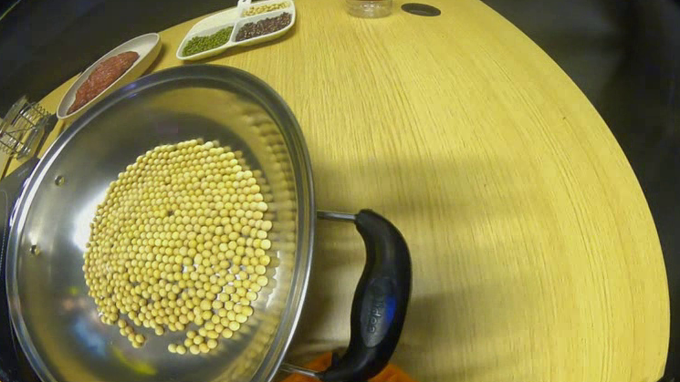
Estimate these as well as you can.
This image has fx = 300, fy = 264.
**From the camera's point of view, is the desk at (485,173) or point (412,68) farther away? Reply in plain English.**
Point (412,68), I'd say.

**depth from camera for point (250,319)
(in m) Reply in plain English.**
Depth: 0.145 m.

**Estimate how far from the lens point (359,242) is. (in m) Reply in plain English.**
Roughly 0.165 m.

